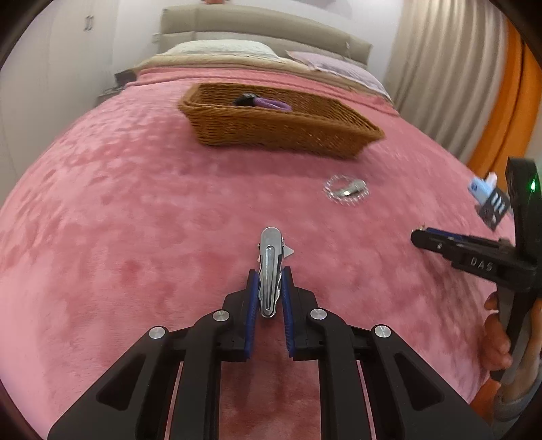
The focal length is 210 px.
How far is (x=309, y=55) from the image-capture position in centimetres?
105.3

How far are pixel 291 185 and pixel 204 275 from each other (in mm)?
128

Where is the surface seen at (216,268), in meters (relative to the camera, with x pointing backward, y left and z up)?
(-0.129, 0.035, -0.029)

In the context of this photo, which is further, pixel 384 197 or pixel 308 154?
pixel 308 154

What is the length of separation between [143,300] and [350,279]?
14.2 cm

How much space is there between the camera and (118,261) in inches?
4.49

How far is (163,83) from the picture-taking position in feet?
2.025

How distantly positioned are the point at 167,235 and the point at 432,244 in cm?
23.4

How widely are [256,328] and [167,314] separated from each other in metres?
0.052

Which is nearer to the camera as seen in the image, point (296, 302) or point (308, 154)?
point (296, 302)

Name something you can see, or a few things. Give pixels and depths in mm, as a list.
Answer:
- silver hair clip (270,267): 124 mm
- basket (278,125): 225 mm

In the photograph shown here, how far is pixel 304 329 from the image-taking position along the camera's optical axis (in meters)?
0.069

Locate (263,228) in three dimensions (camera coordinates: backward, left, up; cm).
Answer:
(-16.2, 0.6, -0.4)

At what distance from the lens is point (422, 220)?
0.722ft

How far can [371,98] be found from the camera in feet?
3.687

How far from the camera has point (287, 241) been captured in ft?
0.516

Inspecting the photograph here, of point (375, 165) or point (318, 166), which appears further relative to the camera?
point (375, 165)

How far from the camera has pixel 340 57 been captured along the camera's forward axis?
1370mm
